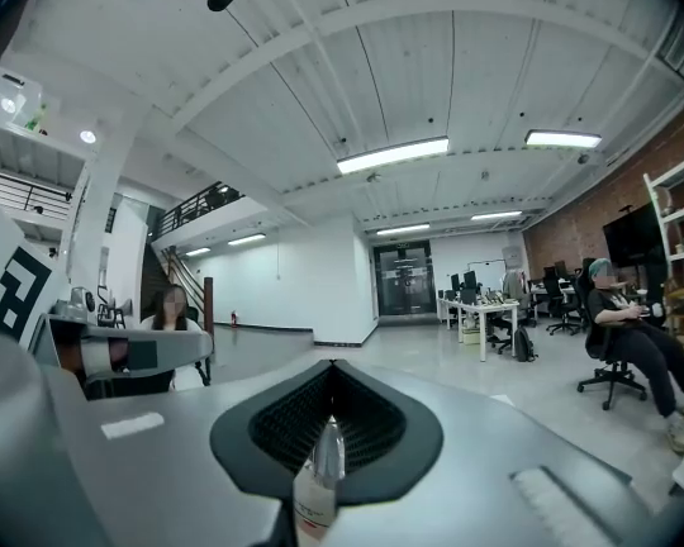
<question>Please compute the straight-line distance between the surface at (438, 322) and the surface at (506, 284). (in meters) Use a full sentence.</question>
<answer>The segment joining the surface at (438, 322) and the surface at (506, 284) has a length of 2.4 metres.</answer>
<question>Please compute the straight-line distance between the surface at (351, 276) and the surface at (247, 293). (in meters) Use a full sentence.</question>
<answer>The segment joining the surface at (351, 276) and the surface at (247, 293) has a length of 2.8 metres.</answer>
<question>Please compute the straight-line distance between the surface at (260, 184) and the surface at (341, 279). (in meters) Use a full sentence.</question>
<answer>The segment joining the surface at (260, 184) and the surface at (341, 279) has a length of 2.3 metres.</answer>
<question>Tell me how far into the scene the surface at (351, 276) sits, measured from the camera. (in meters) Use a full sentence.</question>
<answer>Seen from the camera, the surface at (351, 276) lies at a depth of 3.9 metres.</answer>
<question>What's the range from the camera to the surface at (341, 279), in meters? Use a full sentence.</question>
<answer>From the viewpoint of this photo, the surface at (341, 279) is 3.9 metres away.</answer>
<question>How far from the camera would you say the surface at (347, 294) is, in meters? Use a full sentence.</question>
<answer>The picture puts the surface at (347, 294) at a depth of 3.9 metres.</answer>
